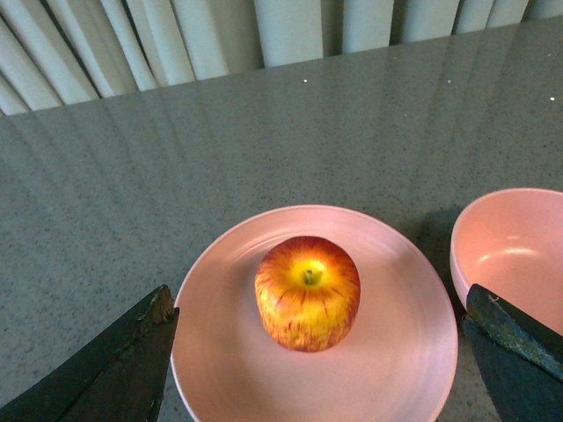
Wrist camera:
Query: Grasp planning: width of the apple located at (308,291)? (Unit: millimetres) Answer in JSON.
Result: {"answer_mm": 64}
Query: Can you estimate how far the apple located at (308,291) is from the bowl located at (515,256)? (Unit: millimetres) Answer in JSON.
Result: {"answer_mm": 188}
